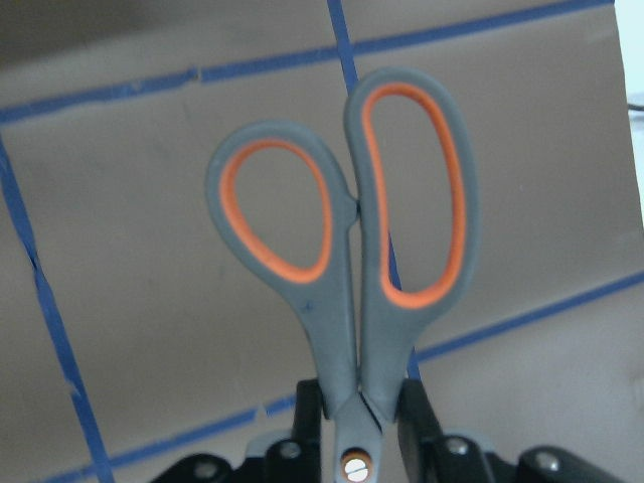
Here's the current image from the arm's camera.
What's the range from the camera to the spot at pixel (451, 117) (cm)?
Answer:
The spot at pixel (451, 117) sits about 14.1 cm away.
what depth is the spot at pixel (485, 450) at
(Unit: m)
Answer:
0.121 m from the camera.
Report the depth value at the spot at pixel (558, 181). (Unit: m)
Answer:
0.390 m, roughly.
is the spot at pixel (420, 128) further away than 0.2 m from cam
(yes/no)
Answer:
Yes.
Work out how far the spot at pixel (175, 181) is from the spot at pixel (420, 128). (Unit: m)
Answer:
0.184 m
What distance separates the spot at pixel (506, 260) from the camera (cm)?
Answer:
Roughly 38.6 cm.
